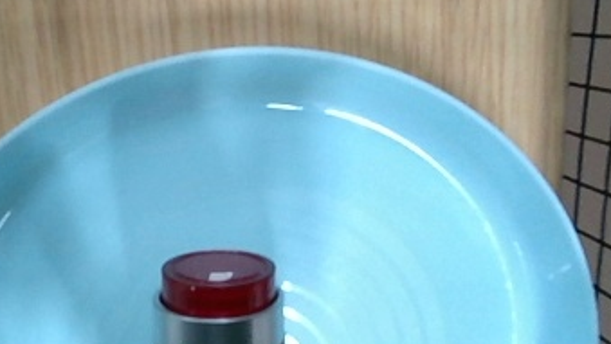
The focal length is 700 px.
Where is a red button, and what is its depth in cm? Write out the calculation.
Position in the image: (209, 285)
Edges: (163, 284), (274, 284)
Size in the image = 274 - 163 = 111 px
Real size ≈ 2.2 cm
Distance = focal length × real size / size in the image = 700 × 2.2 / 111 = 13.9 cm
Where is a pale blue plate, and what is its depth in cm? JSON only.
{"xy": [426, 251], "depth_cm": 18.6}
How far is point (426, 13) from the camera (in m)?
0.176
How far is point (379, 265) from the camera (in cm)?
18.8
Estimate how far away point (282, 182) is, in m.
0.176
